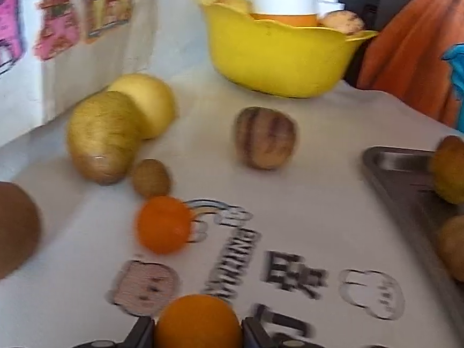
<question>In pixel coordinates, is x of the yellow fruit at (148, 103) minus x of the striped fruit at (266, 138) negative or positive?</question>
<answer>Negative</answer>
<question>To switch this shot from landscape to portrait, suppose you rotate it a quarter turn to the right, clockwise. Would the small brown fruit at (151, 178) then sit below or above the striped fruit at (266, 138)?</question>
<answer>Above</answer>
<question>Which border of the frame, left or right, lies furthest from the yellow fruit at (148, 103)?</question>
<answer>Right</answer>
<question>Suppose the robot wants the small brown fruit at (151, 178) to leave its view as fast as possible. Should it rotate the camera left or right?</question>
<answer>Right</answer>
